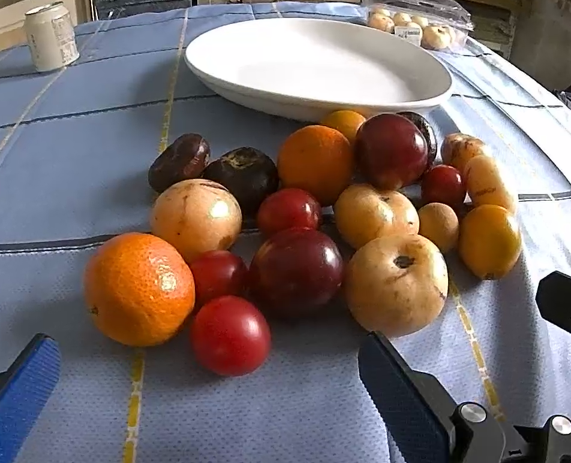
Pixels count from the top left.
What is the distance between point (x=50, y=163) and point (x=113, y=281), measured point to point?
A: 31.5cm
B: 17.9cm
B
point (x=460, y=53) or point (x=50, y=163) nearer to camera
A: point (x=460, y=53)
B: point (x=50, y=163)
B
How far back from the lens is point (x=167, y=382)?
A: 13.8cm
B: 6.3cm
A
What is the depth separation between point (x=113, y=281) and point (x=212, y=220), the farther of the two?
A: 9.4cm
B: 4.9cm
B
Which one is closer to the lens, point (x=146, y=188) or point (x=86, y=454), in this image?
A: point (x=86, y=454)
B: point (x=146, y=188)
A
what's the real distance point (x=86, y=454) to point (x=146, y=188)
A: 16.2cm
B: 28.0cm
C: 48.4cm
A
